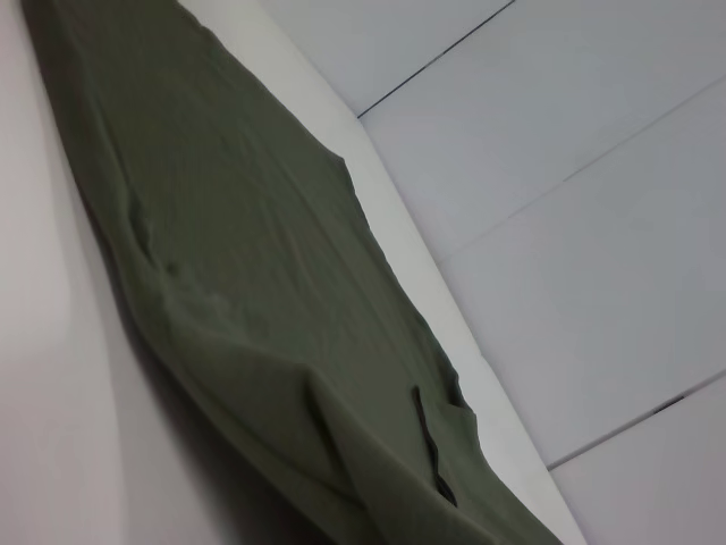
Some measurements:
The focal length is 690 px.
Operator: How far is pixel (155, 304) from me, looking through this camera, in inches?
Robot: roughly 11.9 in
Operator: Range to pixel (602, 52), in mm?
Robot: roughly 1181 mm
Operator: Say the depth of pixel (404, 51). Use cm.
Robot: roughly 131.3 cm
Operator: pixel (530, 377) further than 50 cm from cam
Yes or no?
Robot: yes
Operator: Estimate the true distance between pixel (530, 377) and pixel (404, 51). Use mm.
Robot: roughly 665 mm
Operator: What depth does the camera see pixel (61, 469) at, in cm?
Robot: roughly 21.3 cm
